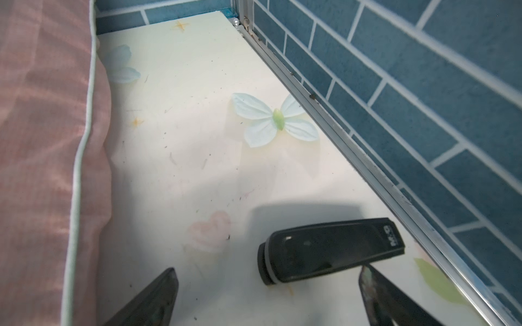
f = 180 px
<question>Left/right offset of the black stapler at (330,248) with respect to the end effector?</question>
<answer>4.3 centimetres right.</answer>
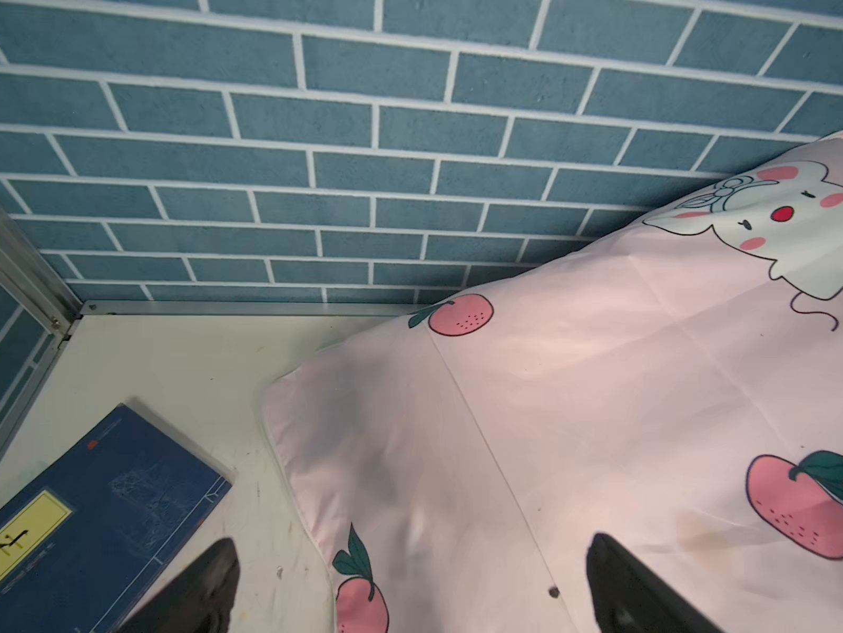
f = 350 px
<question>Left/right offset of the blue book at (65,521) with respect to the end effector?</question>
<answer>28.0 centimetres left.</answer>
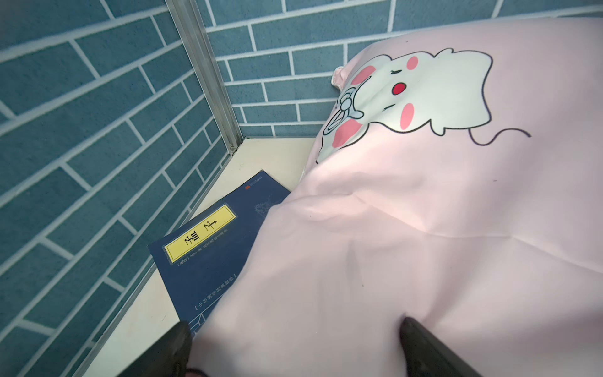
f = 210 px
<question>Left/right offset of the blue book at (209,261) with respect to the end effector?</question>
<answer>10.7 centimetres left.</answer>
